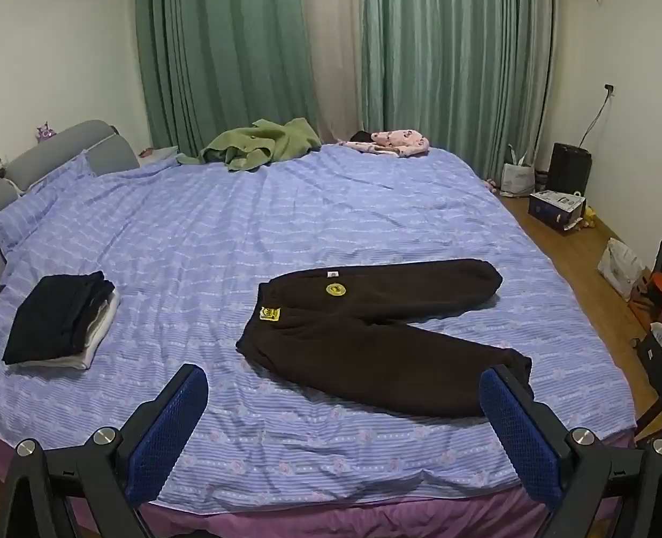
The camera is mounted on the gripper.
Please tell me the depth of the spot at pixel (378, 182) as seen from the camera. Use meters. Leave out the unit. 1.223
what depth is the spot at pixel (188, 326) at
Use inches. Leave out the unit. 26.0
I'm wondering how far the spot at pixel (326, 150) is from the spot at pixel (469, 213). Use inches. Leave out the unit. 32.6
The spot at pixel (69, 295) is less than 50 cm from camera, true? no
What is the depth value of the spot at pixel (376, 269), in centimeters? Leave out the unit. 76.9
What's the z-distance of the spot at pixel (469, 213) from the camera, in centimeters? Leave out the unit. 103.5
